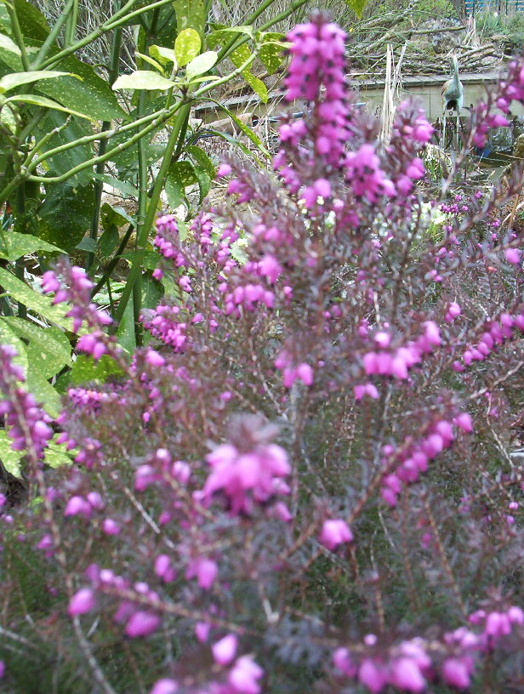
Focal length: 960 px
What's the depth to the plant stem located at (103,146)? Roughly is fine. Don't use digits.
fifty-seven inches

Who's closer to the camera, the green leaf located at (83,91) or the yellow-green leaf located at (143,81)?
the yellow-green leaf

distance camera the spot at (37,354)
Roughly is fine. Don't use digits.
forty-eight inches

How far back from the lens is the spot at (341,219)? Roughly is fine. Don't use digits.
thirty-six inches

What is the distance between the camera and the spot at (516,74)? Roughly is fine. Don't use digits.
thirty-seven inches

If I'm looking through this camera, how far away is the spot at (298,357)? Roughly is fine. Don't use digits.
thirty-two inches

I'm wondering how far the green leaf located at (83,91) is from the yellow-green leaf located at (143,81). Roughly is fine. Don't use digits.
nine inches

